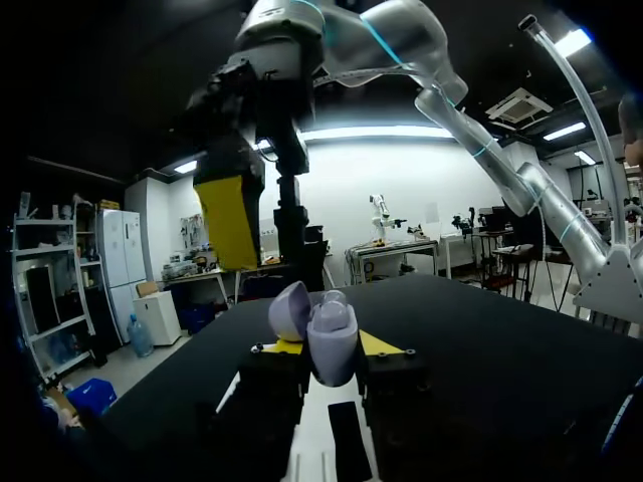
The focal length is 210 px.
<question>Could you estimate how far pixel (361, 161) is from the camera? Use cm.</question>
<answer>About 314.7 cm.</answer>
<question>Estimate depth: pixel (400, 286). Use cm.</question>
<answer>About 60.9 cm.</answer>
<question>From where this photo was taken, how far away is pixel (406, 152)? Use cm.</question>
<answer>About 318.0 cm.</answer>
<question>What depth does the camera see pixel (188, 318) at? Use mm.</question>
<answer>About 2169 mm.</answer>
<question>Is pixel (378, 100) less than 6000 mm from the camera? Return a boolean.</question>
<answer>True</answer>
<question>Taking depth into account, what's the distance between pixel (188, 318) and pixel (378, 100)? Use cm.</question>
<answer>About 418.3 cm.</answer>
